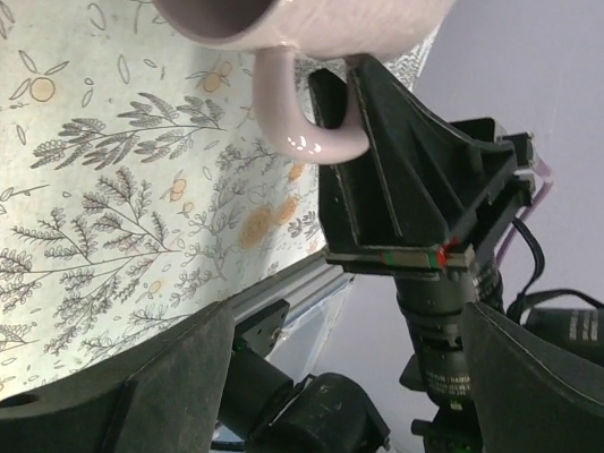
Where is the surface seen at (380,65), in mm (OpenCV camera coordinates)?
(31, -64, 192)

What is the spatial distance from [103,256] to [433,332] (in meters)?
0.175

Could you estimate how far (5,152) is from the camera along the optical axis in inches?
7.44

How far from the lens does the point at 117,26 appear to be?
0.200m

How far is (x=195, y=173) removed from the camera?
28.6 centimetres

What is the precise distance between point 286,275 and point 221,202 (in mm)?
184

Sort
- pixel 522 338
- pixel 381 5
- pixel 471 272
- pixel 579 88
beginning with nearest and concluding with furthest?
pixel 522 338 → pixel 381 5 → pixel 471 272 → pixel 579 88

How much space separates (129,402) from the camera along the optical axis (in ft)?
0.261

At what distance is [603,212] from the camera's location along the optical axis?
20.31 inches

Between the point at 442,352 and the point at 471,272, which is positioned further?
the point at 442,352

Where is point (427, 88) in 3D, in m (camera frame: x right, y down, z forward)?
(0.154, -0.168, 0.584)

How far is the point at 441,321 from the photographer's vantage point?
247 millimetres

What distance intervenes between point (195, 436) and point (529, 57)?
21.42 inches

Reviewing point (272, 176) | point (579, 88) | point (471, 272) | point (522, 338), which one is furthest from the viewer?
point (579, 88)

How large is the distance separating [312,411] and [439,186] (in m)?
0.225

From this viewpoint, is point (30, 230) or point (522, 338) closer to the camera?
point (522, 338)

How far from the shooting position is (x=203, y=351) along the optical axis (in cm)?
11.6

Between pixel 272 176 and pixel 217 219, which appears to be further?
pixel 272 176

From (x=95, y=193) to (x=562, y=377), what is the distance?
0.212 metres

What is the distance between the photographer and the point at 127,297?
0.953ft

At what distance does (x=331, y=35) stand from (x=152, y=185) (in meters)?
0.136

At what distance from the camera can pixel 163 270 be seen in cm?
30.8

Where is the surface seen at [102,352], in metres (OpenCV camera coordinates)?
(-0.116, 0.074, 0.298)
